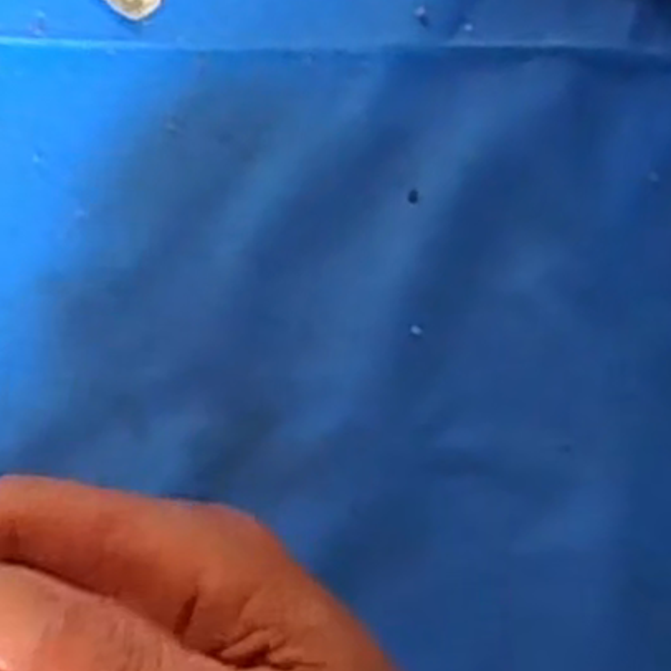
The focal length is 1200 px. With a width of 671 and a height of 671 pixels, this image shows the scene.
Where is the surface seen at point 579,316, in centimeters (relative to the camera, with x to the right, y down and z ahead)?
(7.2, -0.6, 35.6)

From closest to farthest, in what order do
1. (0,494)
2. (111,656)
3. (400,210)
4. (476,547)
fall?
(111,656)
(0,494)
(476,547)
(400,210)

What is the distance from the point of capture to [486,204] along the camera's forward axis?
36.4cm

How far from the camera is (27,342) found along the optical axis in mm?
330

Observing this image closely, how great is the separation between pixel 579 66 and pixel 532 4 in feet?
0.09

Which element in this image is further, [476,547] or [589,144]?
[589,144]

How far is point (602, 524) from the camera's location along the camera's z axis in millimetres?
326

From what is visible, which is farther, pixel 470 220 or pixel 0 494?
pixel 470 220

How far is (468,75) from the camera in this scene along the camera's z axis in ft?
1.25

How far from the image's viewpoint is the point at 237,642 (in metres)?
0.23

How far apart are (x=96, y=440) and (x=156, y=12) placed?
143 mm

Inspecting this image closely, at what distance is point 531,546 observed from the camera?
12.63 inches

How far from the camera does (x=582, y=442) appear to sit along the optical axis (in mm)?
338

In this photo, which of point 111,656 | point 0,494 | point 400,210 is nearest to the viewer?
point 111,656

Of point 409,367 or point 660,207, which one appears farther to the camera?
point 660,207

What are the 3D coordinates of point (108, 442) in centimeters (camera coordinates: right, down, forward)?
(-6.1, 2.9, 32.2)

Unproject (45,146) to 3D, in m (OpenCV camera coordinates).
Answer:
(-0.086, -0.056, 0.354)

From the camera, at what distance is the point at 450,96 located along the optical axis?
377mm

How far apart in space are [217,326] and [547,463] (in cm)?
10.0

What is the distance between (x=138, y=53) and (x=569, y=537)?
19.4 cm

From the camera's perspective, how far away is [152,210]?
35.1cm

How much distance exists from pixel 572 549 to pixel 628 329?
0.07 metres
